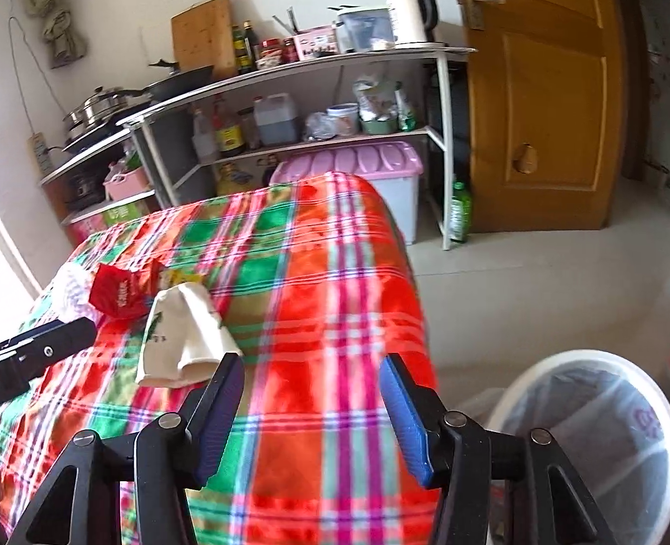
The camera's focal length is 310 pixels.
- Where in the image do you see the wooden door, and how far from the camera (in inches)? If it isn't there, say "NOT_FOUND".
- column 540, row 99, 31 inches
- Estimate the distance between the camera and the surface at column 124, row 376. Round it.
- Relative to the camera, the surface at column 124, row 376 sits at a depth of 9 inches.
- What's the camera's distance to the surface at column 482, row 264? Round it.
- Measured from the camera, the surface at column 482, row 264 is 41 inches away.
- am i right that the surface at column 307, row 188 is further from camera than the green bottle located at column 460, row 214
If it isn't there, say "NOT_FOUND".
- nope
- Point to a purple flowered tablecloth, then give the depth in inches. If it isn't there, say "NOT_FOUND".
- NOT_FOUND
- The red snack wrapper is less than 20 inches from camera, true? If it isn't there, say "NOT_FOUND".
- yep
